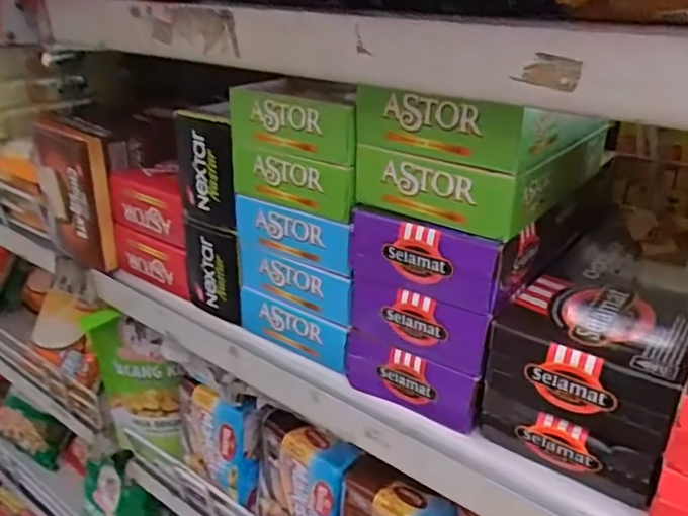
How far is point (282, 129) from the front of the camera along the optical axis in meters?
0.33

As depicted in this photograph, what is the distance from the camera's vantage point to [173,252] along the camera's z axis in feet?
1.40

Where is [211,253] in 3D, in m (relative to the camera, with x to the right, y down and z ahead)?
(-0.087, -0.003, 0.399)

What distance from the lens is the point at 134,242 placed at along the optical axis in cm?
45.3

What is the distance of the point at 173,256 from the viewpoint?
429mm

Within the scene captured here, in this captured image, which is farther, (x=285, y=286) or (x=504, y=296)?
(x=285, y=286)

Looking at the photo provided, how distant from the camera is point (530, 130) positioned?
264mm

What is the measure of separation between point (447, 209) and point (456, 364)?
7.8 centimetres

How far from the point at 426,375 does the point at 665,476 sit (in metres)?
0.12

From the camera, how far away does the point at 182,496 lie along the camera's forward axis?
20.51 inches

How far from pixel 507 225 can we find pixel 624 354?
0.07 meters

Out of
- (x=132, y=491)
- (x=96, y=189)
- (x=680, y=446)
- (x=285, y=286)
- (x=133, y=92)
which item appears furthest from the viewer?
(x=132, y=491)

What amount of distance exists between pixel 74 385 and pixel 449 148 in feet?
1.64

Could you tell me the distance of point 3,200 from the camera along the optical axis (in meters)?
0.55

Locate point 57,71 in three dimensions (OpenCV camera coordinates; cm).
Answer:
(-26.0, -16.9, 54.8)

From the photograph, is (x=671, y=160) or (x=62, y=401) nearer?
(x=671, y=160)

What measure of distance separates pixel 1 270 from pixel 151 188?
0.47 metres

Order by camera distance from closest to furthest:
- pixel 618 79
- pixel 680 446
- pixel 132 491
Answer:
pixel 618 79, pixel 680 446, pixel 132 491

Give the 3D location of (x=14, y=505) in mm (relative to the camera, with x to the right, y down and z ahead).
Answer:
(-606, 455, 1113)

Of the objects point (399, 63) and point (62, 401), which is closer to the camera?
point (399, 63)

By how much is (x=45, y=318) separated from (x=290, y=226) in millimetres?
448

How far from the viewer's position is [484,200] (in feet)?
0.90

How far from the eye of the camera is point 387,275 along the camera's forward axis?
0.31 metres
